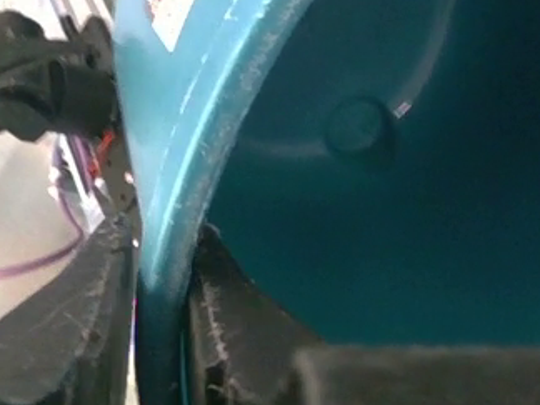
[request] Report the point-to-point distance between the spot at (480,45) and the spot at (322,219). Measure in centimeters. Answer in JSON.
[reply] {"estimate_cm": 7}
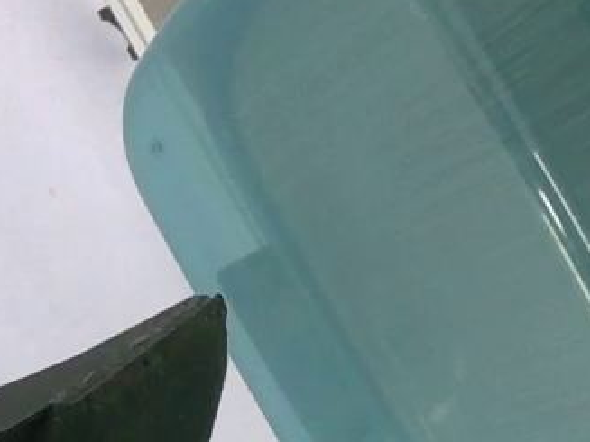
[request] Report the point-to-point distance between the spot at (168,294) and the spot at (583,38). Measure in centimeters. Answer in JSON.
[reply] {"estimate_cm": 30}
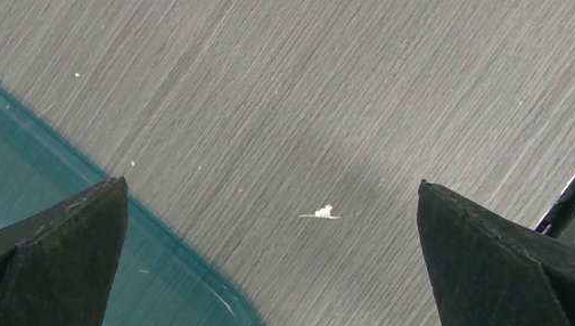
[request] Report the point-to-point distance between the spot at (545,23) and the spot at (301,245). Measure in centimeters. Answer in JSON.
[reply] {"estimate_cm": 19}
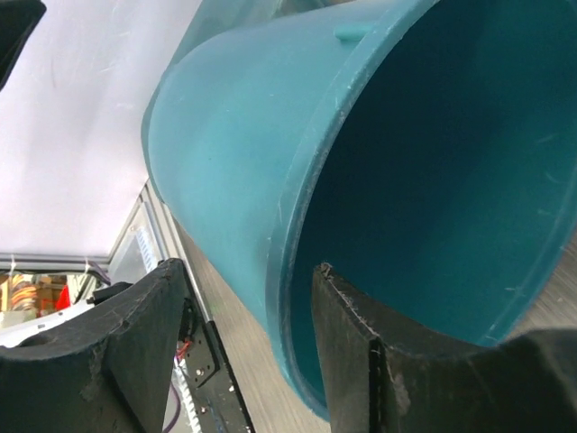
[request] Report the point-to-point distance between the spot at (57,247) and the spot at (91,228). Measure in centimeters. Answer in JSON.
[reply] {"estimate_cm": 9}
